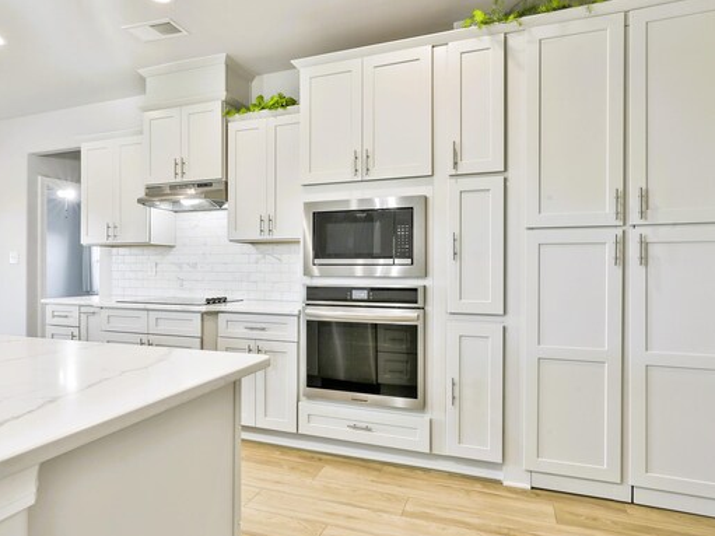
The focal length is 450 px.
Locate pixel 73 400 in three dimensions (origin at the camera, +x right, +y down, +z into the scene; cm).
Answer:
(-52, 24, 79)

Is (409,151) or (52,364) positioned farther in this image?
(409,151)

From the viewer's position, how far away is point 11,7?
2634 mm

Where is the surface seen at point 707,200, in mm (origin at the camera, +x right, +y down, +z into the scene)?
(1635, -313, 2140)

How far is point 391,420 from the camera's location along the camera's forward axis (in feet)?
8.67

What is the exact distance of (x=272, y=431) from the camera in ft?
9.77

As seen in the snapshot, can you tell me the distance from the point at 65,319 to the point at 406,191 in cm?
291

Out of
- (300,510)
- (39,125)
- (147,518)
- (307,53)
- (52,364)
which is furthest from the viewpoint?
(39,125)

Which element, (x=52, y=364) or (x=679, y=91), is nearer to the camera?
(x=52, y=364)

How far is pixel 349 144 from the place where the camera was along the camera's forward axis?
2.78 meters

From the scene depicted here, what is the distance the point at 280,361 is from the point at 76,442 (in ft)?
7.47

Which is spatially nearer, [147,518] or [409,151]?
[147,518]

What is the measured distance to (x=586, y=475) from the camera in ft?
7.48

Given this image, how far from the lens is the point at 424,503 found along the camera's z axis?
2.22m

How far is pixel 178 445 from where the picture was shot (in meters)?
0.97

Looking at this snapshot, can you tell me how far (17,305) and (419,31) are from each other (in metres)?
4.62

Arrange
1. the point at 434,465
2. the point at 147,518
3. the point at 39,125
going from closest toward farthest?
the point at 147,518
the point at 434,465
the point at 39,125

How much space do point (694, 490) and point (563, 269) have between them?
46.5 inches

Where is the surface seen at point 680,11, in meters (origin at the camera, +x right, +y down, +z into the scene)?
(1.53, -1.22, 2.18)

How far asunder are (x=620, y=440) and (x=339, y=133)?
2.28m

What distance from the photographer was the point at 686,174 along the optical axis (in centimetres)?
217

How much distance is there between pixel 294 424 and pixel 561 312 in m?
1.73

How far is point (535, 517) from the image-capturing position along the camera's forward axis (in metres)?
2.12
